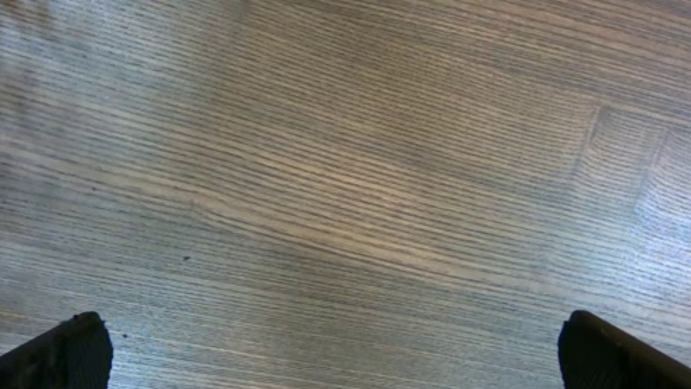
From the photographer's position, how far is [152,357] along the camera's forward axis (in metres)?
0.207

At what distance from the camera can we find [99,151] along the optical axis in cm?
18.8

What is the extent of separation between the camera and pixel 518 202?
213 mm

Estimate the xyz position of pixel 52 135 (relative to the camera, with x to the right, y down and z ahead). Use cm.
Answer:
(-12.2, -2.4, 18.5)

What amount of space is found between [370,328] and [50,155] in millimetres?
159

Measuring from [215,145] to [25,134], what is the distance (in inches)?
3.06

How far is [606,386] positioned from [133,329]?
0.188 m

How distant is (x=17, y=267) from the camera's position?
0.193 m

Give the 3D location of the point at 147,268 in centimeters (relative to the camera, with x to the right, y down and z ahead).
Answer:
(-8.7, 3.2, 19.9)

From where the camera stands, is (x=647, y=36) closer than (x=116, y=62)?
No

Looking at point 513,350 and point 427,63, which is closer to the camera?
point 427,63

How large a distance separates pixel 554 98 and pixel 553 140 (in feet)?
0.063

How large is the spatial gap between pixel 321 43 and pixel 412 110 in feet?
0.160

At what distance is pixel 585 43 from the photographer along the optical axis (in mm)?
203

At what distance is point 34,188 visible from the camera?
0.615ft

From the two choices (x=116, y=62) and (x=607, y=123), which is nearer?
(x=116, y=62)

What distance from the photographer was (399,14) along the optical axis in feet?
0.629

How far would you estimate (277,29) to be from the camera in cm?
18.7

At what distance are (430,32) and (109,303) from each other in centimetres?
18.5

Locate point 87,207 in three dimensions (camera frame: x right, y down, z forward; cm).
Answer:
(-11.0, 0.5, 19.1)

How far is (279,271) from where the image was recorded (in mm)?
206

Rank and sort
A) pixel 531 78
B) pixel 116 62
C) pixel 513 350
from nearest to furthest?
pixel 116 62, pixel 531 78, pixel 513 350

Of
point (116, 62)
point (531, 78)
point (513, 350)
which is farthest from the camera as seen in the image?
point (513, 350)
